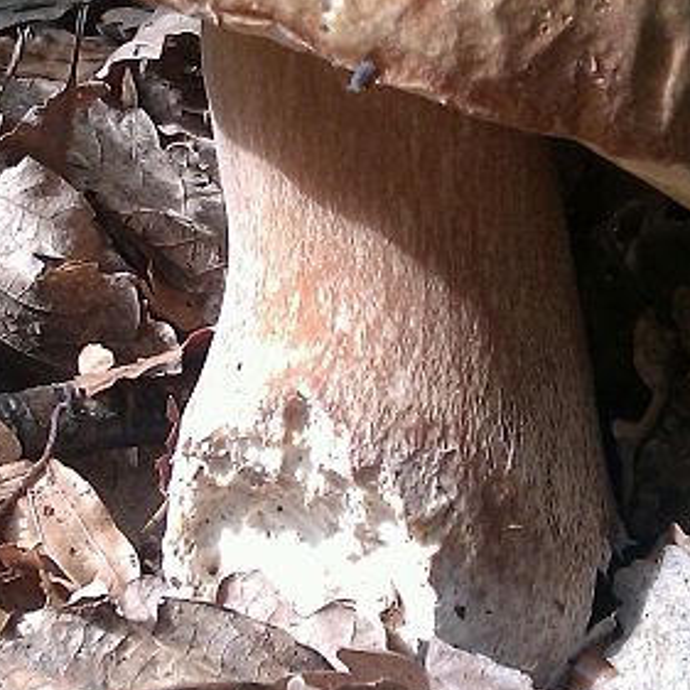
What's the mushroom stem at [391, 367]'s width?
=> 2.3 in
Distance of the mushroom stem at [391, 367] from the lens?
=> 12.8 in
